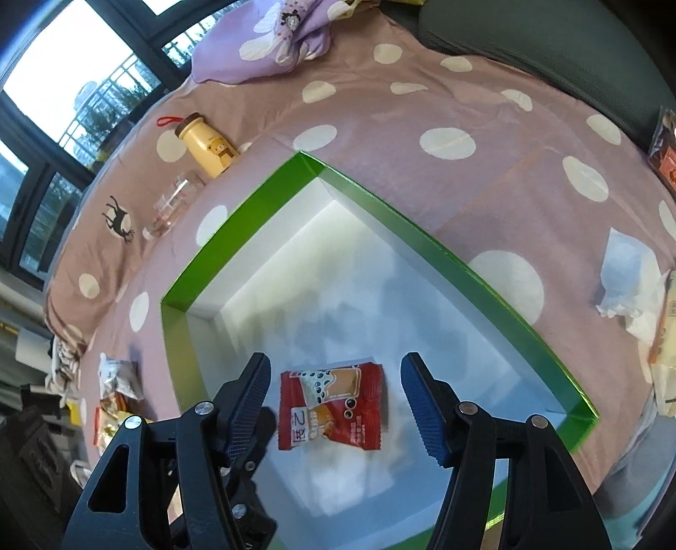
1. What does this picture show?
A black gripper is held over an open box with a green rim and a small red packet inside, on a pinkish cloth with pale spots.
2. Roughly how far is the surface at (483,108) from the packet near (333,406) in the actual scene?
Roughly 15.9 in.
3. does the packet near (333,406) exceed 12 in in distance from the camera
(Y/N)
N
4. Give the 3D distance separating the surface at (352,166) and the surface at (433,448).
Looks like 11.4 in.
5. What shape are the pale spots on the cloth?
The spots are round or oval.
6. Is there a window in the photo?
Yes, there is.
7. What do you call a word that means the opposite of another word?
It is called an antonym.
8. Guess how far the surface at (159,243) is from the lens.
I'd estimate 16.5 in.
